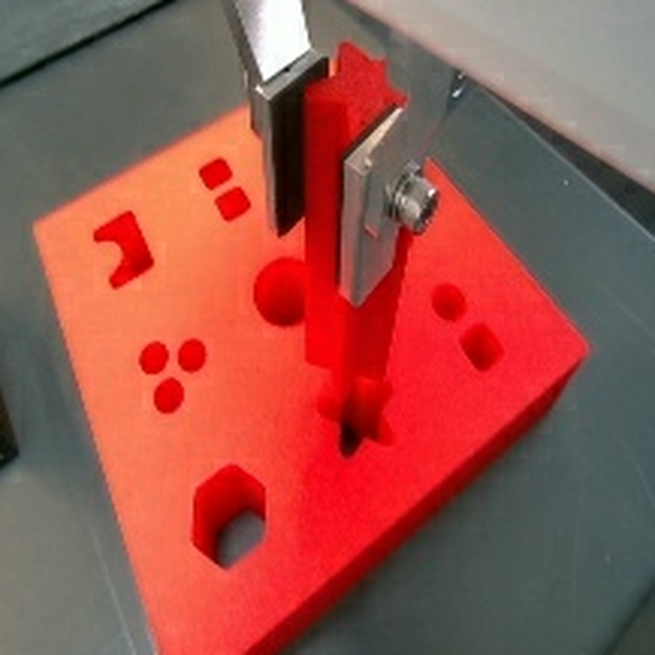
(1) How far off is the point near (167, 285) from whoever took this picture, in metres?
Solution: 0.255 meters
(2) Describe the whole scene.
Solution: A metal gripper holds a red star-shaped peg upright over a red board on a dark grey surface. The peg is lined up with a star-shaped hole, and the board also has round, square, hexagonal and other shaped holes.
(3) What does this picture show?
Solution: It shows a metal gripper holding a red star-shaped peg at a matching hole in a red board with holes of various shapes.
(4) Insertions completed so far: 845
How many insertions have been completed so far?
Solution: 845 insertions
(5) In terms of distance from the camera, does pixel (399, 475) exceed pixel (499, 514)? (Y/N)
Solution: N
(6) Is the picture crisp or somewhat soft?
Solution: Somewhat soft and low-resolution
